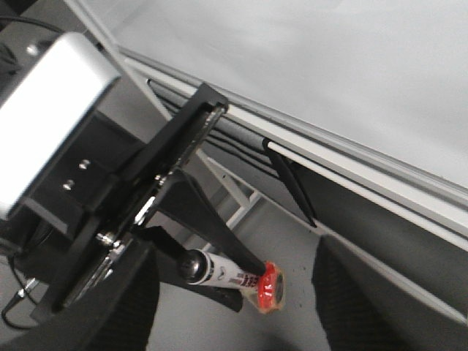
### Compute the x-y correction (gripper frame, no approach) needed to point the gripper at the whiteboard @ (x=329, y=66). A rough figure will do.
right by 3in; up by 2in

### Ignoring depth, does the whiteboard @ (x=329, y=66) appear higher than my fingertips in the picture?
yes

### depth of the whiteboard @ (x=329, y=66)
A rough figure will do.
11in

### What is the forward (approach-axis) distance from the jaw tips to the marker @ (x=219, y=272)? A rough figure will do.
2in

